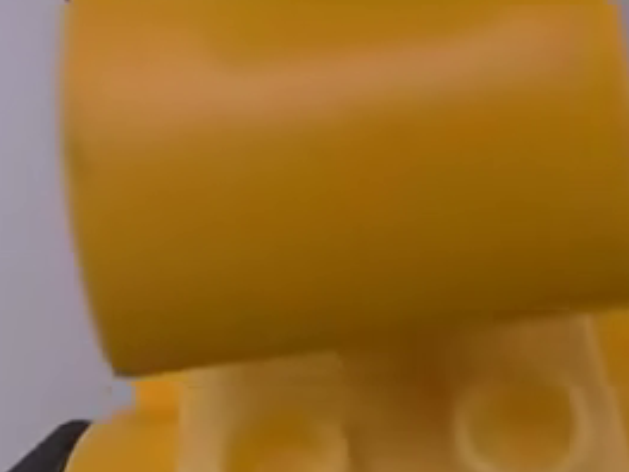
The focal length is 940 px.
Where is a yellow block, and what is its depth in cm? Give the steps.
Position in the image: (351, 120)
Edge pixels: (63, 95), (617, 12)
Span in pixels = √((617 - 63)² + (95 - 12)²) = 560 px
Actual span ≈ 3.3 cm
Distance = focal length · actual span / span in pixels = 940 · 3.3 / 560 = 5.5 cm
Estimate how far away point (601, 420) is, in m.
0.068
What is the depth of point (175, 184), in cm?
5.4
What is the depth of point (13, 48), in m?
0.162
